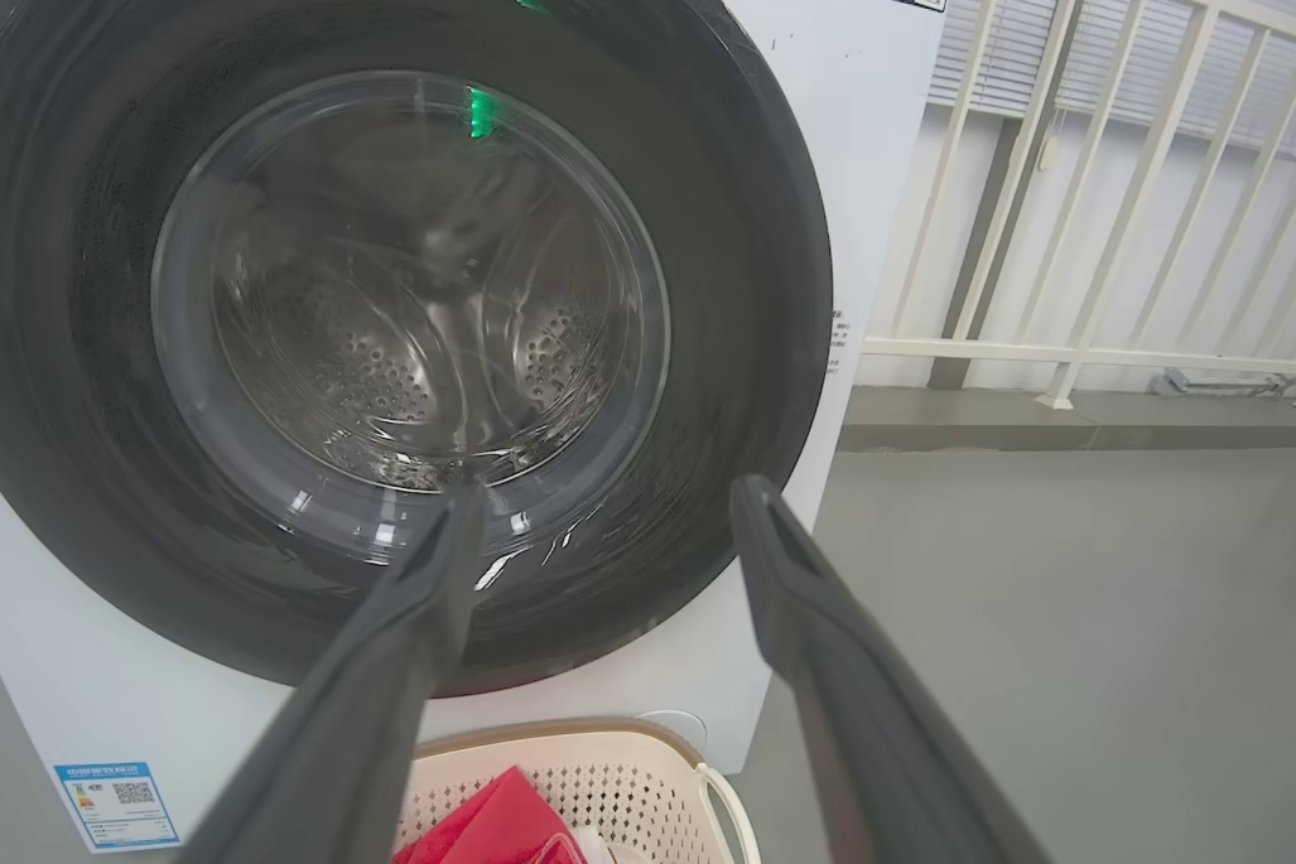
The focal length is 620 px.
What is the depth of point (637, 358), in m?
0.41
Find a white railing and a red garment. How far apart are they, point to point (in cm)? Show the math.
White railing: at (1272, 319), depth: about 147.9 cm
Red garment: at (504, 824), depth: about 47.2 cm
Difference in the image plane: about 186.9 cm
Depth difference = 147.9 - 47.2 = 100.7 cm
Straight-line distance = sqrt(difference in the image plane^2 + depth difference^2) = sqrt(186.9^2 + 100.7^2) = 212.3 cm
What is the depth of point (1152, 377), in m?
1.54
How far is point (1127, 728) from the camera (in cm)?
83.0
